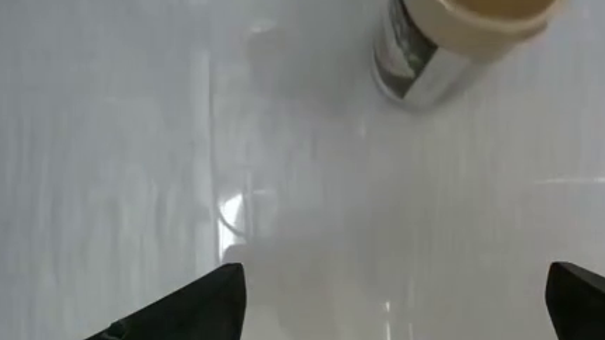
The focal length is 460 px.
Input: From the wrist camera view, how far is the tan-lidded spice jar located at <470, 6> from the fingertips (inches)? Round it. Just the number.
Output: 4
